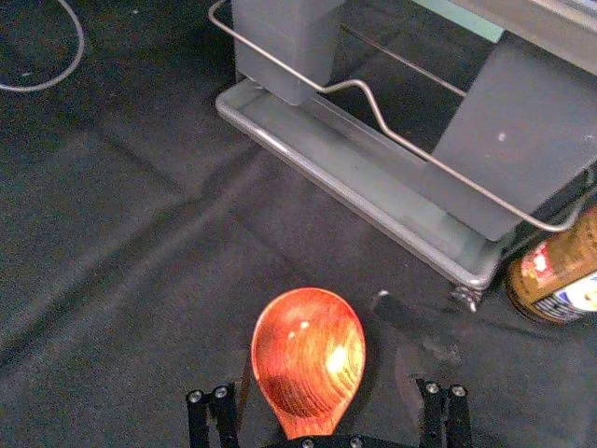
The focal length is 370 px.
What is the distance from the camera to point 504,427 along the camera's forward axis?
21.5cm

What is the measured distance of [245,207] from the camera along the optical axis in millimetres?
268

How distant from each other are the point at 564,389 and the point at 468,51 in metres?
0.33

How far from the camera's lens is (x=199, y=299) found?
0.773 feet

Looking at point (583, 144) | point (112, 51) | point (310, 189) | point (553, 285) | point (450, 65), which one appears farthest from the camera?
point (450, 65)

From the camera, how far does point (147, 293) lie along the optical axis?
0.770 ft

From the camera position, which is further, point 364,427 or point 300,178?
point 300,178

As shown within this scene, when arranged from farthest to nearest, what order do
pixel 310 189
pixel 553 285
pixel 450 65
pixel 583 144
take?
pixel 450 65 → pixel 310 189 → pixel 553 285 → pixel 583 144

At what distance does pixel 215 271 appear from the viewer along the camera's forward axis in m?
0.24

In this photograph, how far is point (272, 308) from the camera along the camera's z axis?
0.676ft

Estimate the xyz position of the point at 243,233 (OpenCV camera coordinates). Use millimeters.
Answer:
(-38, 6, 259)

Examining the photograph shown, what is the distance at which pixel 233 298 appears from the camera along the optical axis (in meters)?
0.24

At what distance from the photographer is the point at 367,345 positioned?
9.03 inches

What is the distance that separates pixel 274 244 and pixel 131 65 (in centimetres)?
21.3

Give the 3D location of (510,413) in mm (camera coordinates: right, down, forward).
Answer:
(128, 114, 219)

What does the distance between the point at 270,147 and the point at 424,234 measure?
5.25 inches

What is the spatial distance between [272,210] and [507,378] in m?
0.19

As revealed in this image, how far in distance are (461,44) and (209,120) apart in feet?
0.93

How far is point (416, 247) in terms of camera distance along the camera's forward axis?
250mm

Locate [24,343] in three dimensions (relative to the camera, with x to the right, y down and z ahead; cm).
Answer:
(-16.3, 7.1, 21.7)

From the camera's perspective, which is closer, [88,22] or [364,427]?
[364,427]

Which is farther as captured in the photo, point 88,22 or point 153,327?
point 88,22

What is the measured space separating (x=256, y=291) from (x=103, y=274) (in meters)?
0.10
